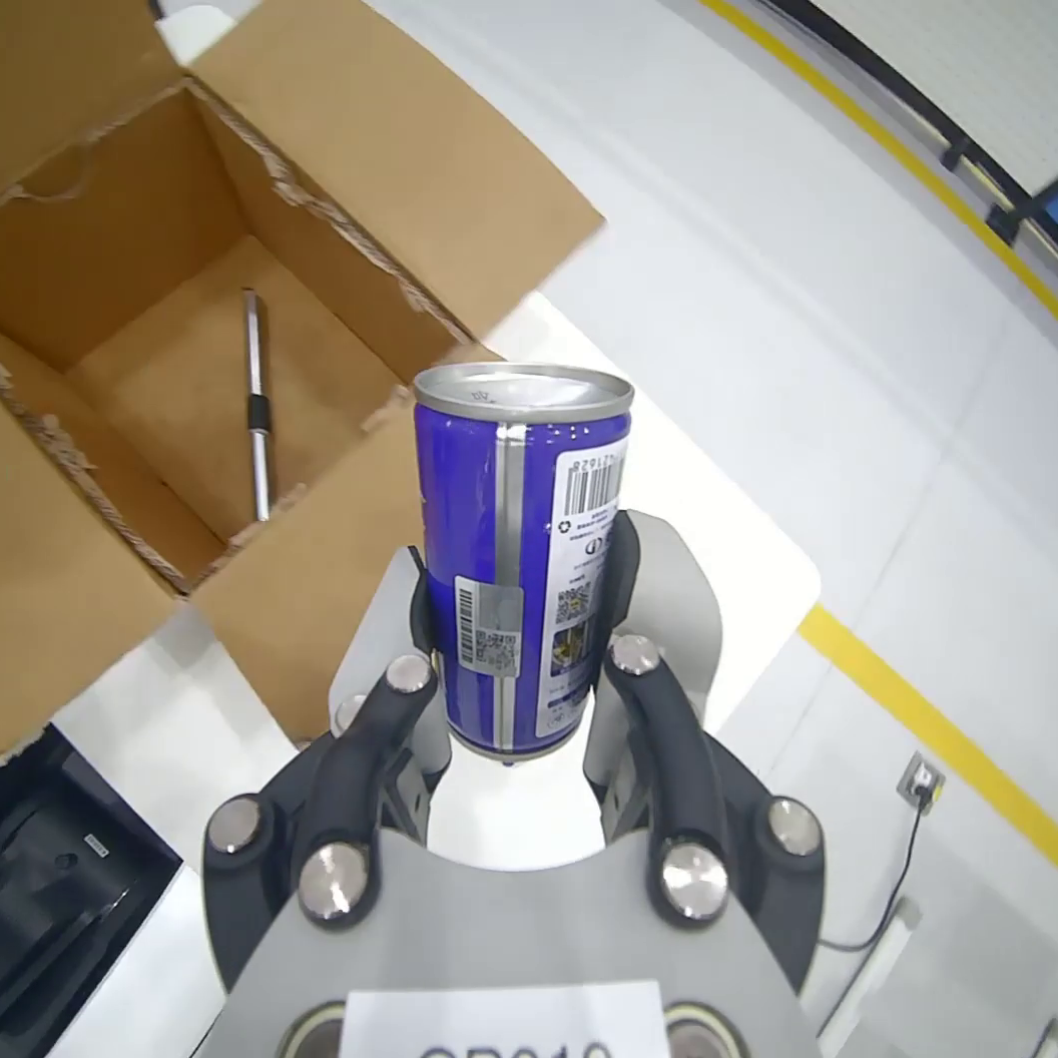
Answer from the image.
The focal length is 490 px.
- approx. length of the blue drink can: 9 centimetres
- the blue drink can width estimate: 4 centimetres
